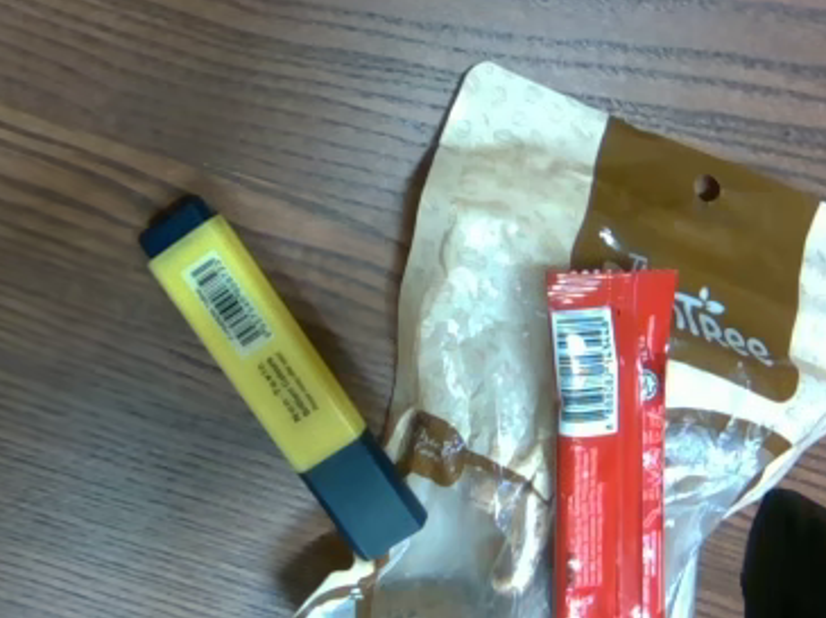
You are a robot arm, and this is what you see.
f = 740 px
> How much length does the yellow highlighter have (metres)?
0.116
